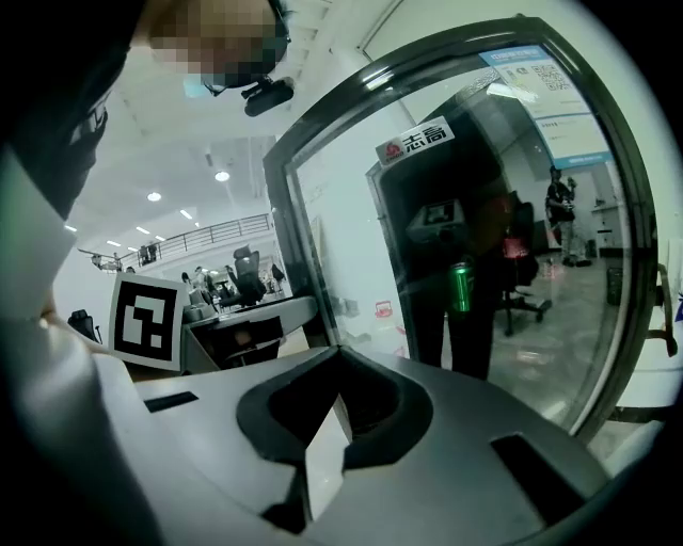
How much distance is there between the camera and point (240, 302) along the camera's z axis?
6.066 feet

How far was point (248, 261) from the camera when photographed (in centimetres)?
222.0
